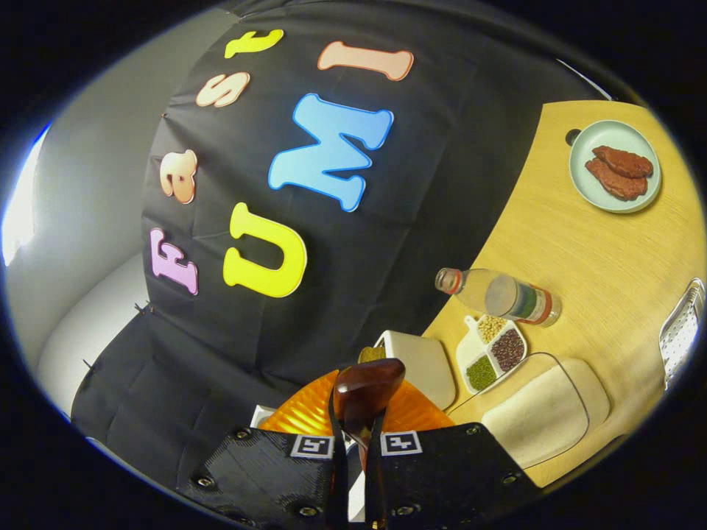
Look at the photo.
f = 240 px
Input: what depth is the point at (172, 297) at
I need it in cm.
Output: 88.7 cm
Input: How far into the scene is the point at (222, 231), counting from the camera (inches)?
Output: 29.2 in
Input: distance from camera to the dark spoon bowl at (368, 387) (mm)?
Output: 82 mm
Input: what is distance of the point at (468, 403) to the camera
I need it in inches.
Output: 13.9 in
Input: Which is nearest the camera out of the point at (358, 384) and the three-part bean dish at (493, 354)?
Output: The point at (358, 384)
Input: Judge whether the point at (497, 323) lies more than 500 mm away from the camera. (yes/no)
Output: No
